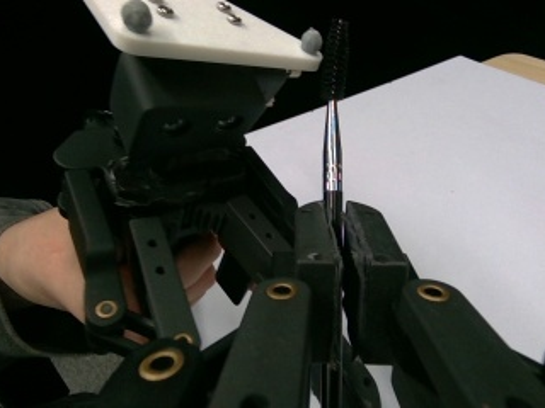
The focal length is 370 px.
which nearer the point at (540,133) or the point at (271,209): The point at (271,209)
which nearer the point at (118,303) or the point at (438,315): The point at (438,315)
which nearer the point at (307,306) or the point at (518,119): The point at (307,306)
